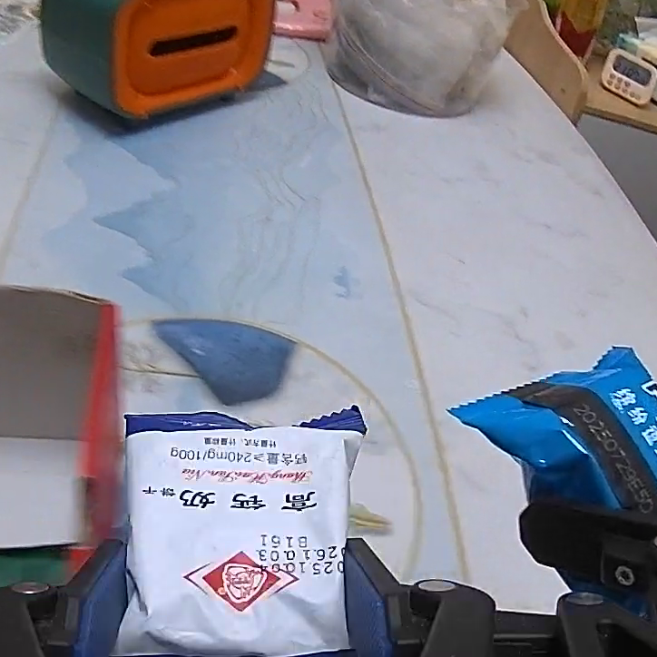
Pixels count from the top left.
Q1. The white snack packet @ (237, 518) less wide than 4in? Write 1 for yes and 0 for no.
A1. 1

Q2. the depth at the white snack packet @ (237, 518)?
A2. 6.0in.

